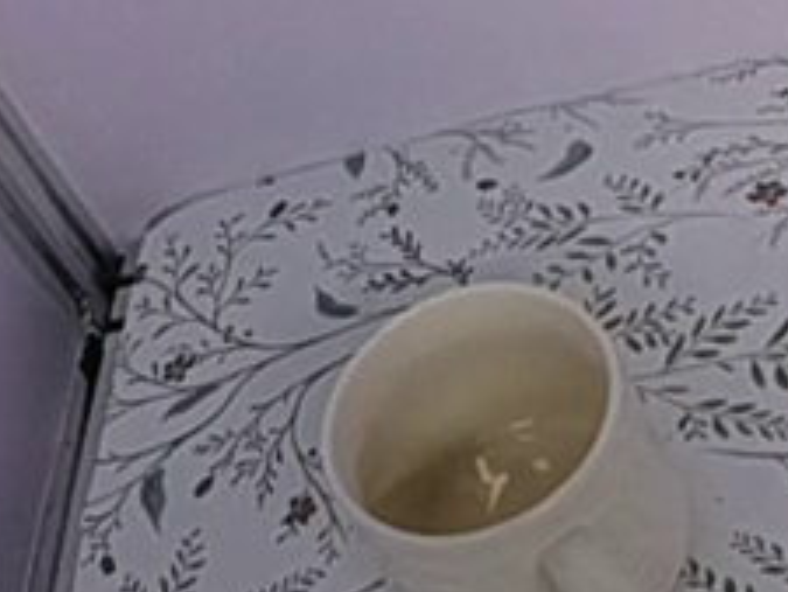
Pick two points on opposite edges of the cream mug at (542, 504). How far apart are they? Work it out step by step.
Actual size ≈ 8.5 cm
Endpoints: (392, 584), (655, 445)
Size in the image = √((655 − 392)² + (584 − 445)²) = 297 px
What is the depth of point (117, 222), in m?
0.583
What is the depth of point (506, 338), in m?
0.371
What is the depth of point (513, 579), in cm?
31.9
